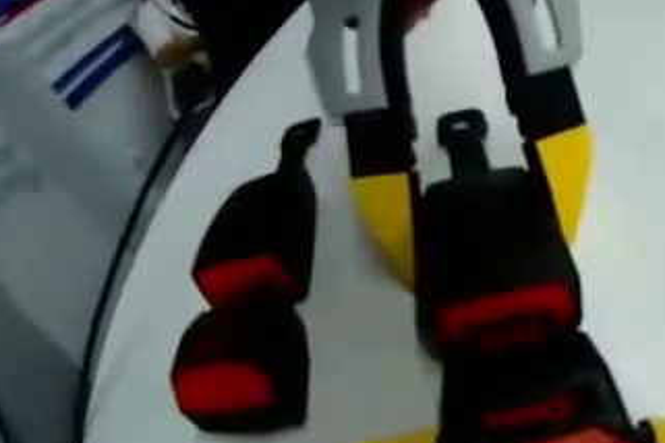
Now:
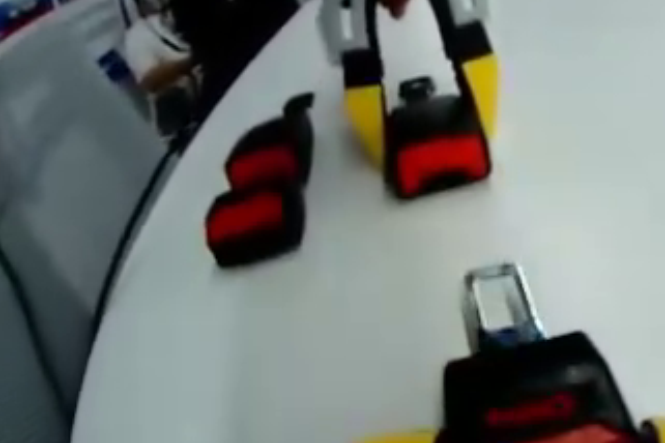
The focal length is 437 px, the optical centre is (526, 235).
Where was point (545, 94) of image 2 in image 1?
[632, 155]
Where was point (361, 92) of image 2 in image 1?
[377, 180]
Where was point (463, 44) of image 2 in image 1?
[534, 108]
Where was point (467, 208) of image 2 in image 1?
hidden
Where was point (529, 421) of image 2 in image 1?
on the gripper
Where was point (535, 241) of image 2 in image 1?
out of view
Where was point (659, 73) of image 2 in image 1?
out of view
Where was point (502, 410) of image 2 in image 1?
on the gripper
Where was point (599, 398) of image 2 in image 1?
on the gripper
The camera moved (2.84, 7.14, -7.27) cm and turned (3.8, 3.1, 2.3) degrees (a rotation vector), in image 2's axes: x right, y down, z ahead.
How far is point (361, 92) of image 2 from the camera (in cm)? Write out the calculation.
Match in image 1: (377, 180)
Lens distortion: too large to triangulate
Depth by eye ≈ 21.4 cm
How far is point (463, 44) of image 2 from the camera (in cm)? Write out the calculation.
Match in image 1: (534, 108)
Lens distortion: too large to triangulate
Depth by eye ≈ 22.4 cm
